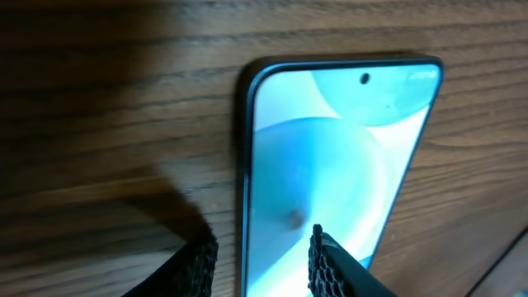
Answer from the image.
Question: left or right of the jaws: the phone near x=338, y=108
Answer: My answer: right.

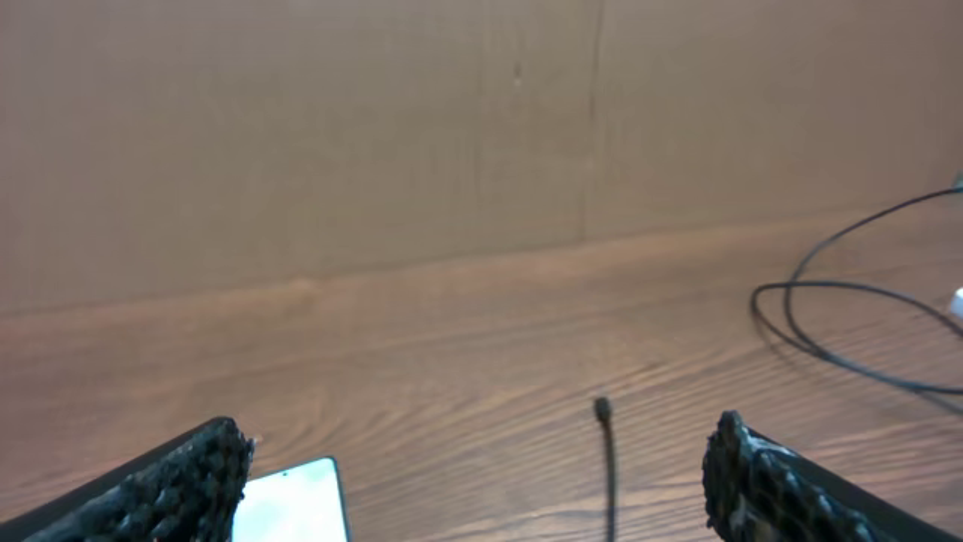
Question: left or right of the jaws: the phone near x=292, y=511
Answer: My answer: left.

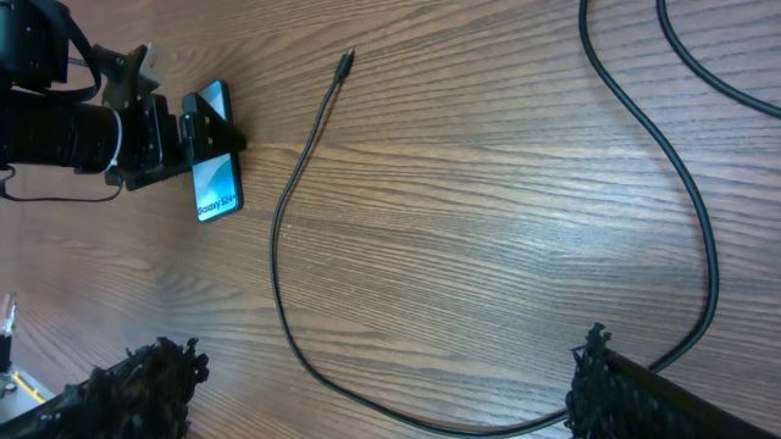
Question: left or right of the jaws: the phone near x=217, y=171
Answer: My answer: left.

